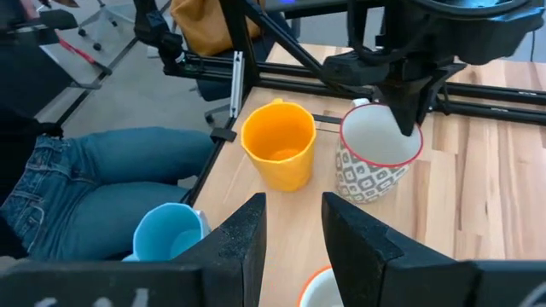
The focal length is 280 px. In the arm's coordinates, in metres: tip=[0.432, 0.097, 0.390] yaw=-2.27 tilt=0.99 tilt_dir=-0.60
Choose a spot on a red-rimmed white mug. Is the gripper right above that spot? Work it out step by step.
Red-rimmed white mug: pixel (319, 295)
Where the gripper would land: (309, 279)
Error right in the picture ≈ 0.006 m
Error up in the picture ≈ -0.010 m
Picture right, in the arm's axes = (cos(yaw), sin(yaw)) = (cos(-2.27), sin(-2.27)) = (-0.644, -0.765)
Picture up, in the arm's axes = (-sin(yaw), cos(yaw)) = (0.765, -0.644)
Move = error right × picture right + error up × picture up = 0.006 × (-0.644, -0.765) + (-0.010) × (0.765, -0.644) = (-0.012, 0.002) m
Goal = tip + move = (0.432, 0.097) + (-0.012, 0.002) = (0.420, 0.099) m
Length of the move = √((-0.012)² + 0.002²) = 0.012 m
Lined up (within 0.02 m)? 0.012 < 0.02, so yes
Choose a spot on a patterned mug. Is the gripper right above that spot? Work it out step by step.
Patterned mug: pixel (376, 152)
Where the gripper would land: (309, 279)
Error right in the picture ≈ 0.086 m
Error up in the picture ≈ 0.138 m
Picture right, in the arm's axes = (cos(yaw), sin(yaw)) = (cos(-2.27), sin(-2.27)) = (-0.644, -0.765)
Picture up, in the arm's axes = (-sin(yaw), cos(yaw)) = (0.765, -0.644)
Move = error right × picture right + error up × picture up = 0.086 × (-0.644, -0.765) + 0.138 × (0.765, -0.644) = (0.050, -0.155) m
Goal = tip + move = (0.432, 0.097) + (0.050, -0.155) = (0.482, -0.058) m
Length of the move = √(0.050² + (-0.155)²) = 0.163 m
Lined up (within 0.02 m)? 0.163 ≥ 0.02, so no
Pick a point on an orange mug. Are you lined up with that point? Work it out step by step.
Orange mug: pixel (277, 131)
Where the gripper would land: (309, 279)
Error right in the picture ≈ -0.027 m
Error up in the picture ≈ 0.190 m
Picture right, in the arm's axes = (cos(yaw), sin(yaw)) = (cos(-2.27), sin(-2.27)) = (-0.644, -0.765)
Picture up, in the arm's axes = (-sin(yaw), cos(yaw)) = (0.765, -0.644)
Move = error right × picture right + error up × picture up = -0.027 × (-0.644, -0.765) + 0.190 × (0.765, -0.644) = (0.163, -0.102) m
Goal = tip + move = (0.432, 0.097) + (0.163, -0.102) = (0.595, -0.005) m
Length of the move = √(0.163² + (-0.102)²) = 0.192 m
Lined up (within 0.02 m)? 0.192 ≥ 0.02, so no
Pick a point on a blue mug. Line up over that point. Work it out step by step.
Blue mug: pixel (173, 227)
Where the gripper would land: (309, 279)
Error right in the picture ≈ -0.190 m
Error up in the picture ≈ 0.099 m
Picture right, in the arm's axes = (cos(yaw), sin(yaw)) = (cos(-2.27), sin(-2.27)) = (-0.644, -0.765)
Picture up, in the arm's axes = (-sin(yaw), cos(yaw)) = (0.765, -0.644)
Move = error right × picture right + error up × picture up = -0.190 × (-0.644, -0.765) + 0.099 × (0.765, -0.644) = (0.198, 0.082) m
Goal = tip + move = (0.432, 0.097) + (0.198, 0.082) = (0.630, 0.179) m
Length of the move = √(0.198² + 0.082²) = 0.214 m
Lined up before the move (within 0.02 m)? 0.214 ≥ 0.02, so no
